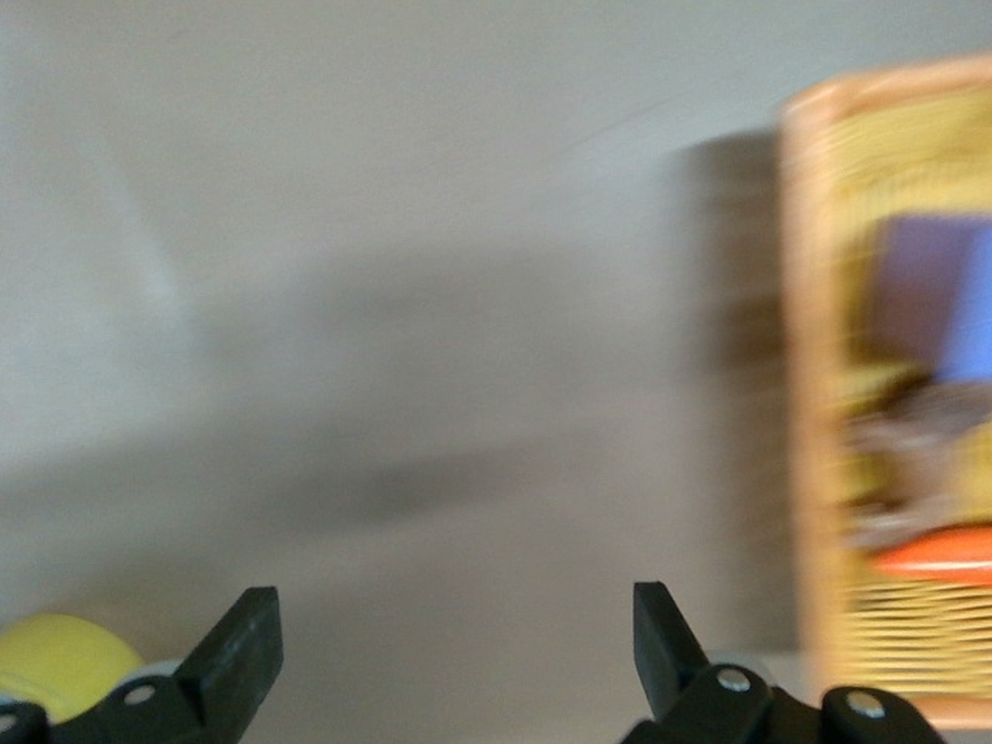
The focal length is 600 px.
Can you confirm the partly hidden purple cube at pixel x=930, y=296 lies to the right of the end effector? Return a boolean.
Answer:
True
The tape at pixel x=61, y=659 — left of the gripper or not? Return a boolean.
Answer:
True
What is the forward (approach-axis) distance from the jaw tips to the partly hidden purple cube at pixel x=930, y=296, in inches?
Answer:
3.5 inches ahead.
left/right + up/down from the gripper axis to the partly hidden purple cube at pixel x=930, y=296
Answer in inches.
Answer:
It's 7.4 inches right and 3.2 inches up.
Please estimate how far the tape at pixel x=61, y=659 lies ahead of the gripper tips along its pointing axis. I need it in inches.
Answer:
5.7 inches more.
